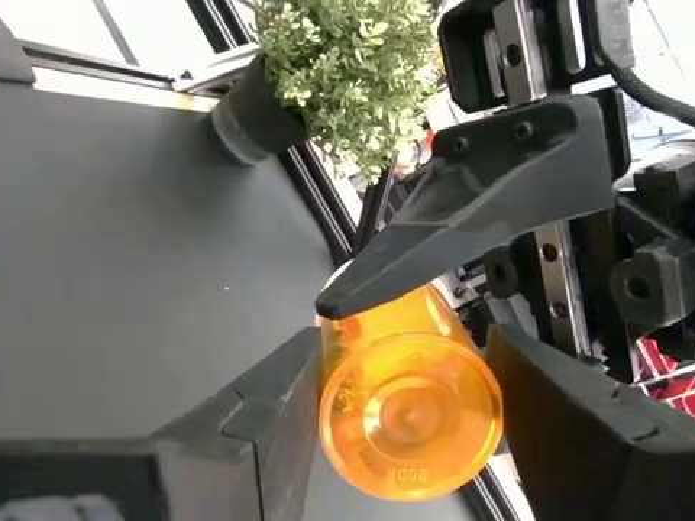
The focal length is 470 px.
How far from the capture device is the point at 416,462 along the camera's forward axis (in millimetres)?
97

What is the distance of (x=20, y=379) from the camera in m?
0.204

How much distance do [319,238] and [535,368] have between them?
0.438 metres

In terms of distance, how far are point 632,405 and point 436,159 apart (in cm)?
10.7

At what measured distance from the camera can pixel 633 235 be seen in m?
0.139

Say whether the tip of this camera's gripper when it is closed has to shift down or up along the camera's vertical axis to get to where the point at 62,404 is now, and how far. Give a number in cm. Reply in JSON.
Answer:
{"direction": "down", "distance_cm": 4.7}

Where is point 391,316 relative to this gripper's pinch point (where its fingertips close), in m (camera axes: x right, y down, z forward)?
(-0.003, -0.006, 0.001)

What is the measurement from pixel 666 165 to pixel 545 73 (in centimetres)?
4.6

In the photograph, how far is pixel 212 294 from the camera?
33.1 centimetres

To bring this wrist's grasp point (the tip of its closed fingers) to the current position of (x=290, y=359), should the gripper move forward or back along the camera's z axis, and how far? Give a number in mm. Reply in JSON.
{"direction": "back", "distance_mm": 24}

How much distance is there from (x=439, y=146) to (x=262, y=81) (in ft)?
0.907

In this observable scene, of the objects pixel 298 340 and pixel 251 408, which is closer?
pixel 251 408

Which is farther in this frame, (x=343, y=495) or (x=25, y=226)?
(x=343, y=495)

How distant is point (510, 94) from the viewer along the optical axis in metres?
0.142

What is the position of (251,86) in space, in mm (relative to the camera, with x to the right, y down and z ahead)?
(-81, -148, 399)

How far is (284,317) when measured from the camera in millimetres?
390

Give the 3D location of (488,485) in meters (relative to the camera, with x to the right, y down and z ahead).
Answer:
(0.173, 0.275, 0.565)

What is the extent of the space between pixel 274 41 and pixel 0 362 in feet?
0.866

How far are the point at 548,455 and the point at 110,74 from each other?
0.386 m

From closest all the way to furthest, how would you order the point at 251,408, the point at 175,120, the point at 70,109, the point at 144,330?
the point at 251,408 → the point at 144,330 → the point at 70,109 → the point at 175,120

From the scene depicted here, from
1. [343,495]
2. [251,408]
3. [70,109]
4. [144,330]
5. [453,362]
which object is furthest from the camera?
[343,495]

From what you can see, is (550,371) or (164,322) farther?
(164,322)

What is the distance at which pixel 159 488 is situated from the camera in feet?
0.118

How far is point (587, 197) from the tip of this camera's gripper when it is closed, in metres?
0.060

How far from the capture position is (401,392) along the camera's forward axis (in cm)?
9.5

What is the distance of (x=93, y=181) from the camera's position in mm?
289

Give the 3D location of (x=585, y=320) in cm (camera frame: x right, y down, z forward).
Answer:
(7.8, 2.0, 15.2)
